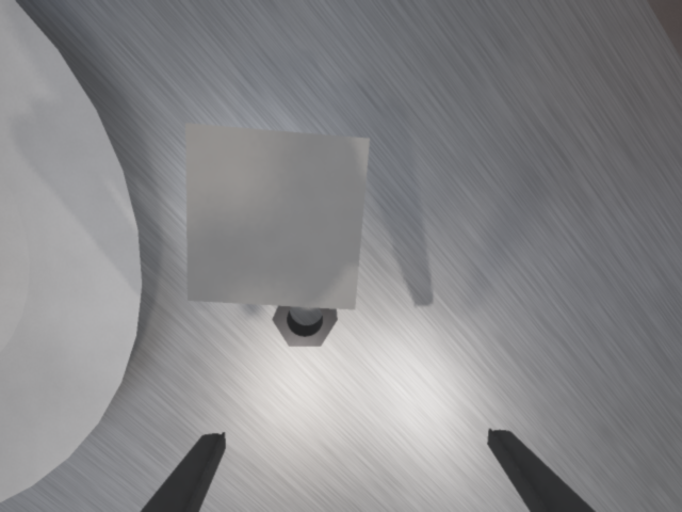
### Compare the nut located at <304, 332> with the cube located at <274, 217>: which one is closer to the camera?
the cube

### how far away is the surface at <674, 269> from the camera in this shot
~16.9 centimeters

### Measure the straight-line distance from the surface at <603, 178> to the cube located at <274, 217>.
~15.7 centimeters

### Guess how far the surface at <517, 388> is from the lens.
~17.8 centimeters

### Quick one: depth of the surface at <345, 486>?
~18.4 centimeters

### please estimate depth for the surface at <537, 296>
~16.9 centimeters

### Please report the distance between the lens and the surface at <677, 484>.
~19.4 centimeters

